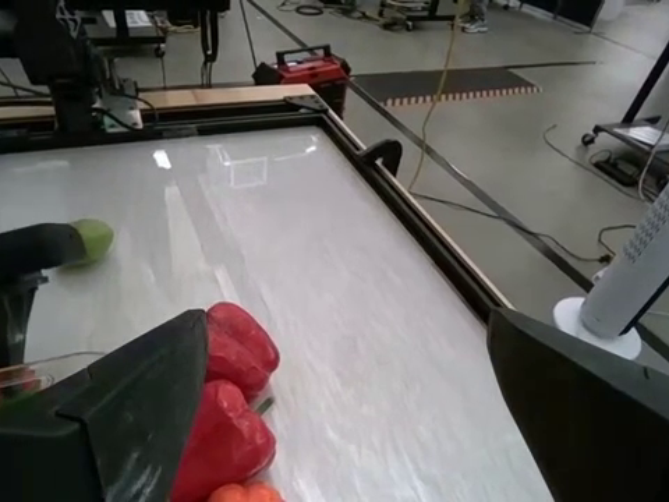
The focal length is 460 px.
Input: Let me know the depth of the red pepper at pixel (232,444).
Output: 282 millimeters
Input: How far is the red pepper at pixel (232,444) displaced sideways from the gripper fingers?
Output: left by 55 millimeters
Input: Tell me the up/down offset of the red pepper at pixel (232,444) relative to the end effector's line of sight in the wrist image.
Output: down by 153 millimeters
